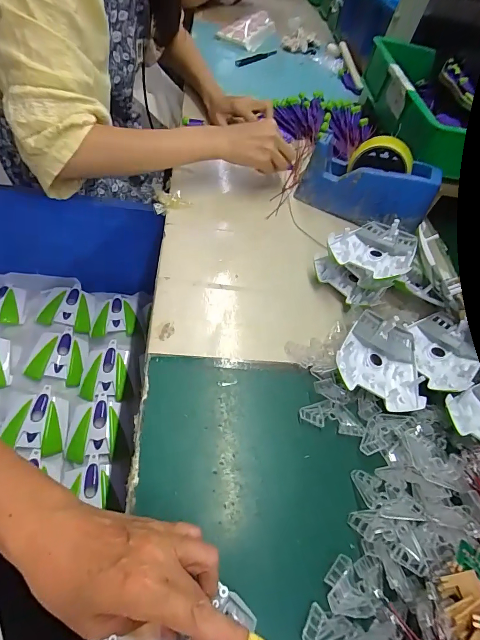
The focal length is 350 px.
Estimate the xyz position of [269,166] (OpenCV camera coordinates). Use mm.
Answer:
(46, -240, 549)

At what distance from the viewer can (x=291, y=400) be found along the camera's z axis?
14.90 inches

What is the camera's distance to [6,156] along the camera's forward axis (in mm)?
624

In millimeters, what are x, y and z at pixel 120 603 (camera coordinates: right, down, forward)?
(-71, 170, 210)

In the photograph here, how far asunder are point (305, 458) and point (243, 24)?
110.5 centimetres

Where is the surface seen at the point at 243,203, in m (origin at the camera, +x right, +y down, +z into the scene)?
(0.005, -0.191, 0.575)

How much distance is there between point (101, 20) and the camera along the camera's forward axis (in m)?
0.433

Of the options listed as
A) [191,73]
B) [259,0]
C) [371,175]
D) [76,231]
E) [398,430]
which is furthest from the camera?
[259,0]

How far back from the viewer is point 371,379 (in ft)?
1.256

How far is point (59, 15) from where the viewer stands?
0.401 meters

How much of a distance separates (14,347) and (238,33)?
0.942 meters

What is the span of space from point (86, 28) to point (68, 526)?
53.6 centimetres

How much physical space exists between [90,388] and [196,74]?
0.700m

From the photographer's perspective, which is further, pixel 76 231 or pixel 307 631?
pixel 76 231

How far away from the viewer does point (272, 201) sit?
56.8cm

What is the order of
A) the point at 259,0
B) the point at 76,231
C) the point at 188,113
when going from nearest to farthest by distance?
the point at 76,231 → the point at 188,113 → the point at 259,0

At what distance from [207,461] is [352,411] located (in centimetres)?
16.1

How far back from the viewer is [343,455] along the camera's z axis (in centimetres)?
34.9

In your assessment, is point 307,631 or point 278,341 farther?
point 278,341

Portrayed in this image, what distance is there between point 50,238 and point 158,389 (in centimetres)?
43.3

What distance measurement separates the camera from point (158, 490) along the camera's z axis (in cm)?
30.8

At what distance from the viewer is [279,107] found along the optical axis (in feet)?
2.333

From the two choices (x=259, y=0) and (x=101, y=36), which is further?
(x=259, y=0)
